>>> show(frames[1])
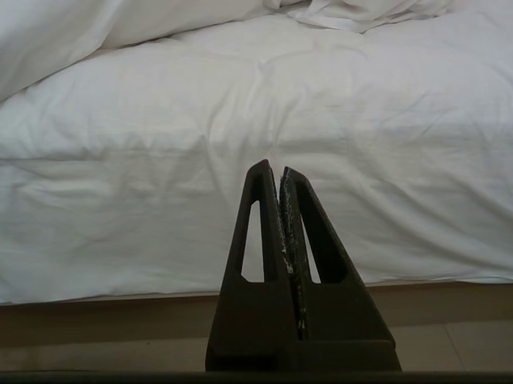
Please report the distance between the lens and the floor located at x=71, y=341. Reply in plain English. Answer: The camera is separated from the floor located at x=71, y=341 by 710 mm.
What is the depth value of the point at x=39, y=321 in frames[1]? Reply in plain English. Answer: Looking through the camera, the point at x=39, y=321 in frames[1] is about 718 mm away.
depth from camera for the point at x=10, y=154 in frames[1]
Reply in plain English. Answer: Relative to the camera, the point at x=10, y=154 in frames[1] sits at a depth of 352 mm.
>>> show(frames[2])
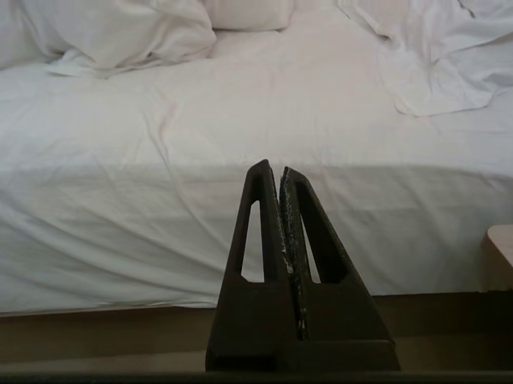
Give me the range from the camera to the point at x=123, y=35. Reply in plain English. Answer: By my estimate, the point at x=123, y=35 is 521 mm from the camera.
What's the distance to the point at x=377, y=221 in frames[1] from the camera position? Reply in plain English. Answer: The point at x=377, y=221 in frames[1] is at a depth of 402 mm.
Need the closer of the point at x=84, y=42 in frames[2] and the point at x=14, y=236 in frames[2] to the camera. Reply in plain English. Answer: In the comparison between the point at x=84, y=42 in frames[2] and the point at x=14, y=236 in frames[2], the closer to the camera is the point at x=14, y=236 in frames[2].
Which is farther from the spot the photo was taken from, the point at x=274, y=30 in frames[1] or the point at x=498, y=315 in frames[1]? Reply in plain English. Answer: As for the point at x=274, y=30 in frames[1] and the point at x=498, y=315 in frames[1], the farther away is the point at x=498, y=315 in frames[1].
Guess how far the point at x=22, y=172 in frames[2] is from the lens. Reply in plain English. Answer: The scene depth at the point at x=22, y=172 in frames[2] is 396 mm.
